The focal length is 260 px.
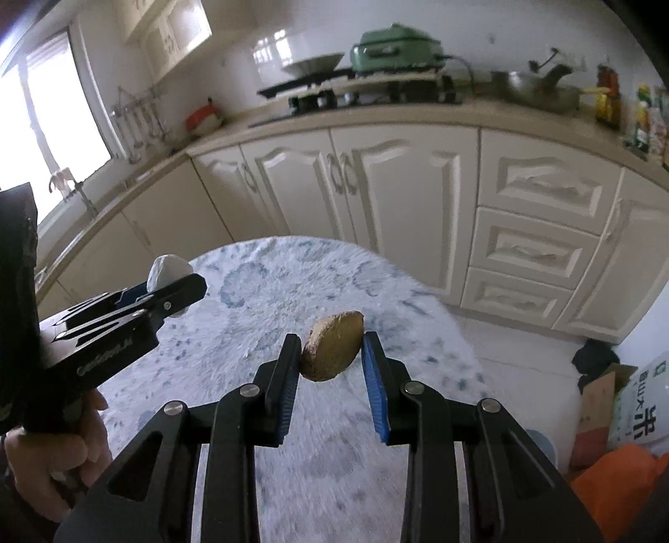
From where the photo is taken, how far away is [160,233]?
3.196 ft

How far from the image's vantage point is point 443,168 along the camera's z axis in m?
0.549

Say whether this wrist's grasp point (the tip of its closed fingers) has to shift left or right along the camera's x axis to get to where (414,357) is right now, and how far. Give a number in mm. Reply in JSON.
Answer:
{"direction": "right", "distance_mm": 68}

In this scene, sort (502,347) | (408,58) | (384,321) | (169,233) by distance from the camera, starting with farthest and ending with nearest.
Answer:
(169,233) → (502,347) → (408,58) → (384,321)

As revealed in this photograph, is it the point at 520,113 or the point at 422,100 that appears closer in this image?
the point at 520,113

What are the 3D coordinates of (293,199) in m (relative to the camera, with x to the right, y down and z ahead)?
(-0.128, -0.268, 0.896)

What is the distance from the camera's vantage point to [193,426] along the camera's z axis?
63 millimetres

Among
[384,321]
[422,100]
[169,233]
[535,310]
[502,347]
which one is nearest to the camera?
[384,321]

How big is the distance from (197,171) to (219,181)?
0.164 m

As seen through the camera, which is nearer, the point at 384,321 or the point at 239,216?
the point at 384,321

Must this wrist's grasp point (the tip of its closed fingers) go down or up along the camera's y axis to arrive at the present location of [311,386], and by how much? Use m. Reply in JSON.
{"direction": "down", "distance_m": 0.056}

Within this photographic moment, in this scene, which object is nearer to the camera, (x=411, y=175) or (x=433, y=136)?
(x=433, y=136)

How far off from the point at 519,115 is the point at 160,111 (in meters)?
1.827

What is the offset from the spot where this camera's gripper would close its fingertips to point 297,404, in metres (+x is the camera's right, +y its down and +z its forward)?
(-0.026, 0.069, 0.059)

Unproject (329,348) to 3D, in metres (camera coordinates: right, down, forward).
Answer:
(0.000, 0.033, 0.112)

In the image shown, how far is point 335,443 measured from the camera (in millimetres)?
159

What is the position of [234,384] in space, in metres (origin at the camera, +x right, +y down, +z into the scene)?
(-0.087, 0.103, 0.212)

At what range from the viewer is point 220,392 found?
209 millimetres

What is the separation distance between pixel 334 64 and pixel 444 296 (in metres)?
0.924

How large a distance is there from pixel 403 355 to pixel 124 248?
1132 mm

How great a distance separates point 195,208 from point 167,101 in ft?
2.965

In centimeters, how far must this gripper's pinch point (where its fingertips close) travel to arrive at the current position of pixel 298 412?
9.4

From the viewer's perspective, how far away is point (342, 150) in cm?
65.5

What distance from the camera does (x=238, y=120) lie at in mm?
1182

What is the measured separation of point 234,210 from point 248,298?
3.216 feet

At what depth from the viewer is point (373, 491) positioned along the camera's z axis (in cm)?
12.5

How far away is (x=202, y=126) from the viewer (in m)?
1.299
